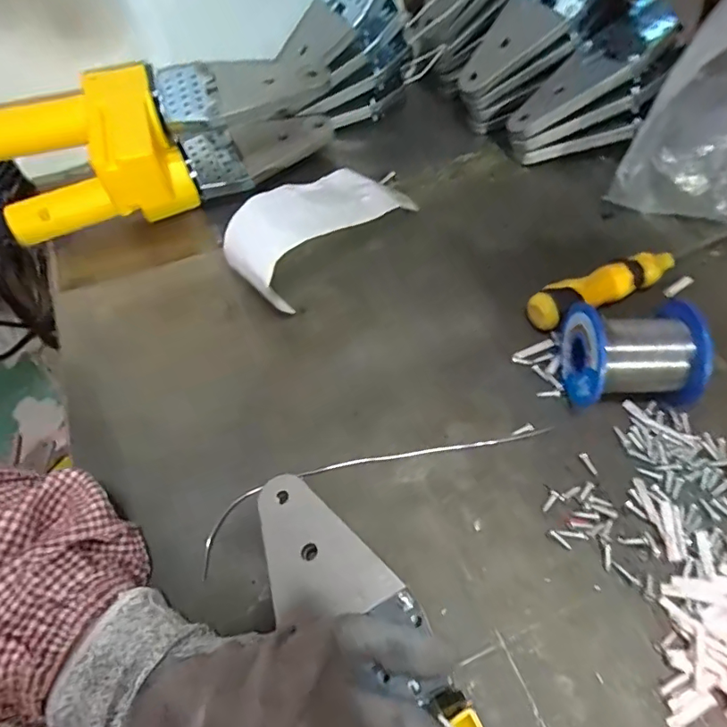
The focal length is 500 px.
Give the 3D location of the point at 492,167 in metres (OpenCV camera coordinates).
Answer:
(0.119, -0.181, 0.459)

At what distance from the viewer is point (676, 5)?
1.346 feet

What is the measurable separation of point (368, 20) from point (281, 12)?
132mm

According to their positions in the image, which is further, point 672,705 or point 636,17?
point 636,17

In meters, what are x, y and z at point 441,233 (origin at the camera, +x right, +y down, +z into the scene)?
(0.067, -0.111, 0.424)

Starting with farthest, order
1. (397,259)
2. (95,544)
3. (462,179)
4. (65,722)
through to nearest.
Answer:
1. (462,179)
2. (397,259)
3. (95,544)
4. (65,722)

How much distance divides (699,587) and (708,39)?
367mm

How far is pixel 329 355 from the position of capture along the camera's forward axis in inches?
13.93

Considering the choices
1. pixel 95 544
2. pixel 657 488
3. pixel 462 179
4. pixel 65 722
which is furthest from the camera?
pixel 462 179

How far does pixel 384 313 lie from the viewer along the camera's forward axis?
1.204ft

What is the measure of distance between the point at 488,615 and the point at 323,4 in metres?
0.514

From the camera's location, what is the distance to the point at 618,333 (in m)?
0.301

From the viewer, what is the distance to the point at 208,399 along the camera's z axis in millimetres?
333

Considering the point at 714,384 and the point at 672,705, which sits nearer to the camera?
the point at 672,705

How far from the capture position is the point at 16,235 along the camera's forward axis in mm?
403

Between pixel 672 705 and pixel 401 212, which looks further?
pixel 401 212

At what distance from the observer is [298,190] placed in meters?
0.374

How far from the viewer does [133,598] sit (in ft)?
0.777

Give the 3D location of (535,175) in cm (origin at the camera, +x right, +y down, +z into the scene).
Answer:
(15.6, -17.1, 45.0)

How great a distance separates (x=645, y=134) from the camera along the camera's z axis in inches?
15.08

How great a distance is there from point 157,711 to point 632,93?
528 mm

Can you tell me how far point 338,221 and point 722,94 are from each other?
0.319 meters

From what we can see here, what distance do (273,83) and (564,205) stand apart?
26.5 centimetres
